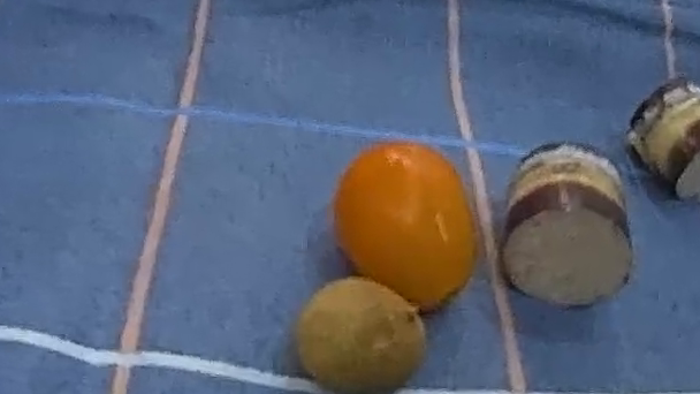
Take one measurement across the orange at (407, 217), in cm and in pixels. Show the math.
Real span ≈ 3.6 cm
Edges: (340, 179), (476, 256)
Span in pixels = sqrt((476 - 340)^2 + (256 - 179)^2) = 156 px
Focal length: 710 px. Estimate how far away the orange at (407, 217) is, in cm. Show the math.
Depth = focal length * real span / span in pixels = 710 * 3.6 / 156 = 16.4 cm
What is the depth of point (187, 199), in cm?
18.7
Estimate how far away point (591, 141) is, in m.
0.222
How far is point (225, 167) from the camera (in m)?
0.198
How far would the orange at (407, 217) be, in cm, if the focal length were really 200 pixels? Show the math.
Depth = focal length * real span / span in pixels = 200 * 3.6 / 156 = 4.6 cm
